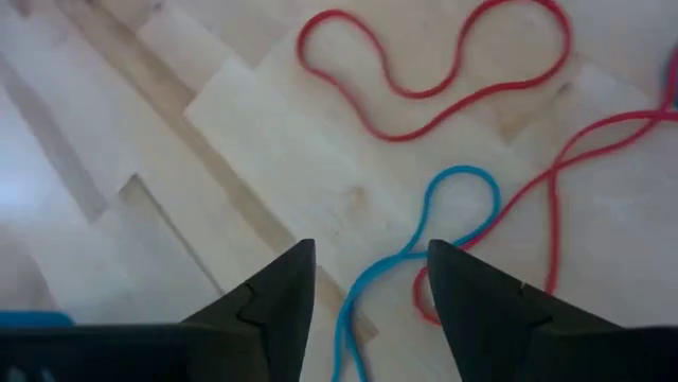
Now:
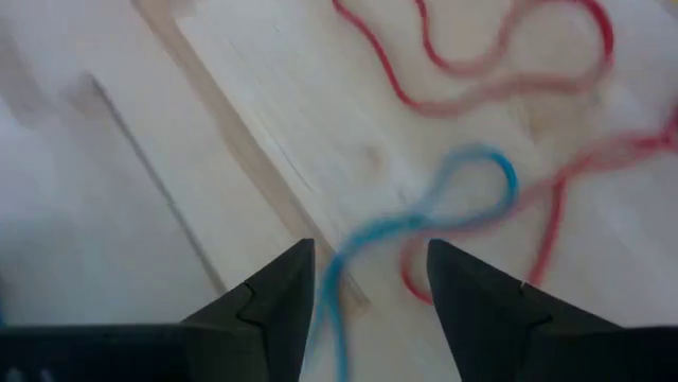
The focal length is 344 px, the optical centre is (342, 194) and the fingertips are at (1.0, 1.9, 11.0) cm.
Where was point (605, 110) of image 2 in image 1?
[581, 96]
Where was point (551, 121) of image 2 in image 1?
[524, 121]
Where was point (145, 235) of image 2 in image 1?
[187, 299]
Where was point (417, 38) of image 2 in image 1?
[380, 76]
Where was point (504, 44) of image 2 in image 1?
[462, 58]
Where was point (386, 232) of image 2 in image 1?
[386, 266]
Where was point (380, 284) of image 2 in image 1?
[389, 315]
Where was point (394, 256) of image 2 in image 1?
[398, 286]
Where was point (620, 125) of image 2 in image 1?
[601, 108]
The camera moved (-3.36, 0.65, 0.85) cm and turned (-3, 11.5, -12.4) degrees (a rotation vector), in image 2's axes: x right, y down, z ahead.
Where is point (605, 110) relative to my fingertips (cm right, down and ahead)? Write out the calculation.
In image 1: (581, 96)
Lens distortion: small
With the camera's turn undone = (581, 96) rotated by (3, -11.5, 12.4) degrees = (508, 130)
Shift in x = 508 - 605 = -97 px
Pixels from centre = 508 - 342 = 166 px
Depth = (focal length * move right - pixels from centre * move ahead) / shift = (344 * (-3.36) - 166 * 0.85) / (-97) = (-1155.84 - 141.1) / (-97) = -1296.94 / (-97) = 13.4 cm
Right of the camera ≈ 10.4 cm
Down from the camera ≈ -3.3 cm
From the fingertips = (right, down, depth) - fingertips = (10.4, -3.3, 13.4) - (1.0, 1.9, 11.0) = (9.4, -5.2, 2.4) cm
Is that point where the fingertips would close? no
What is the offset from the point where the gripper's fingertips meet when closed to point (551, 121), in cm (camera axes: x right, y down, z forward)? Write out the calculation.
In image 1: (524, 121)
Lens distortion: small
With the camera's turn undone = (524, 121) rotated by (3, -11.5, 12.4) degrees = (457, 140)
Shift in x = 457 - 551 = -94 px
Pixels from centre = 457 - 342 = 115 px
Depth = (focal length * move right - pixels from centre * move ahead) / shift = (344 * (-3.36) - 115 * 0.85) / (-94) = (-1155.84 - 97.75) / (-94) = -1253.59 / (-94) = 13.3 cm
Right of the camera = (x - centre x) * depth / focal length = (551 - 342) * 13.3 / 344 = 8.1 cm
Down from the camera = (y - centre y) * depth / focal length = (121 - 194) * 13.3 / 344 = -2.8 cm
From the fingertips = (right, down, depth) - fingertips = (8.1, -2.8, 13.3) - (1.0, 1.9, 11.0) = (7.1, -4.7, 2.3) cm
Is that point where the fingertips would close? no
